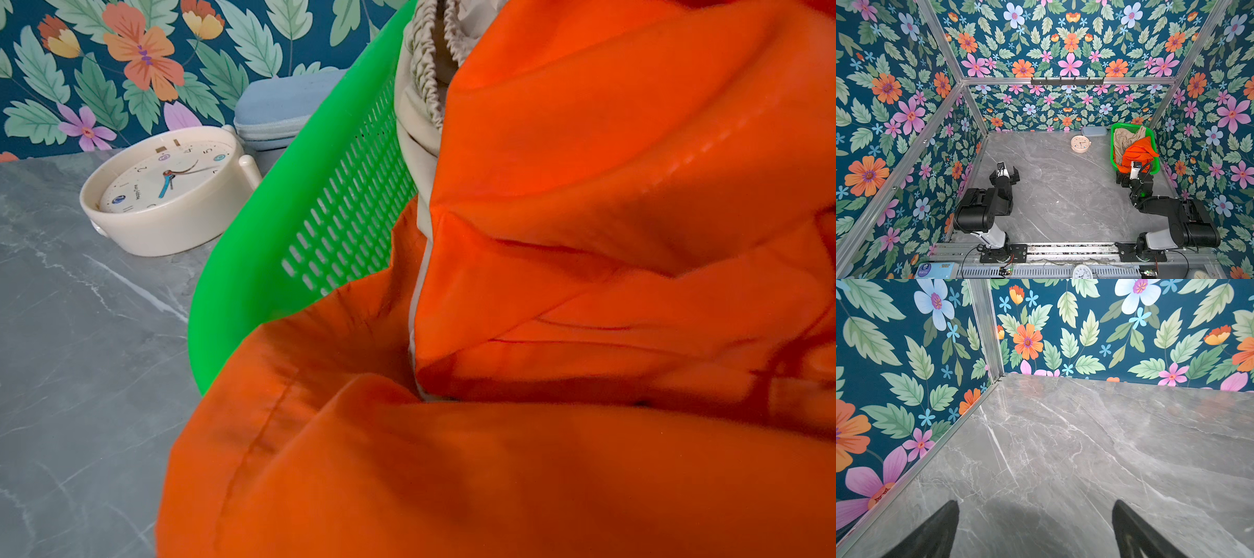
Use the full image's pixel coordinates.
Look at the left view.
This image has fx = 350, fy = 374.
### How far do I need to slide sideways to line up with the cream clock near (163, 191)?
Looks like 21.5 cm to the left.

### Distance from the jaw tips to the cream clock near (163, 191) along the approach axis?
Around 23.1 cm forward.

